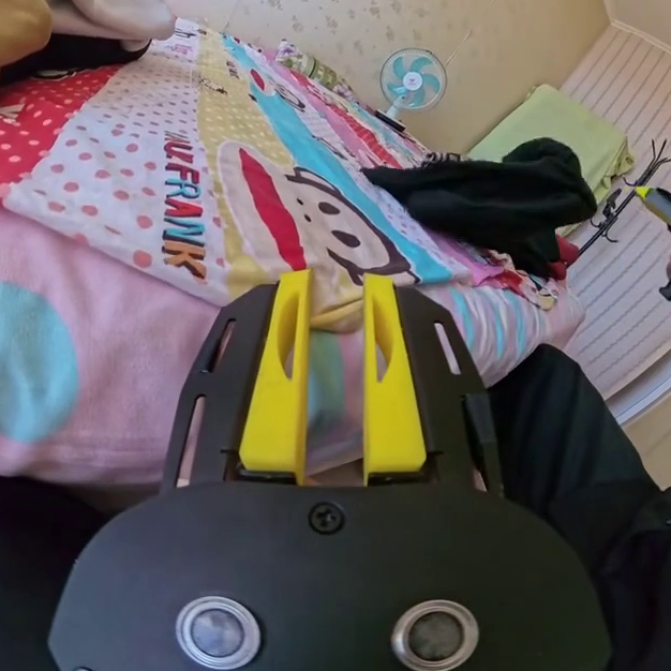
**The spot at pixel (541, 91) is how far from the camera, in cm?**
Somewhere near 167.9 centimeters.

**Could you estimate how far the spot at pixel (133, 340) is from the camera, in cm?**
I'd say 13.1 centimeters.

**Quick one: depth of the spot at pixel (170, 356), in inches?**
Roughly 5.6 inches from the viewpoint.

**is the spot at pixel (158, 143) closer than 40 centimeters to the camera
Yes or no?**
Yes.

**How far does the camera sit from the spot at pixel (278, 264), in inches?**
Maybe 7.6 inches.

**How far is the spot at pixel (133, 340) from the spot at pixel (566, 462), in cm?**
Around 57.5 centimeters, point to point.

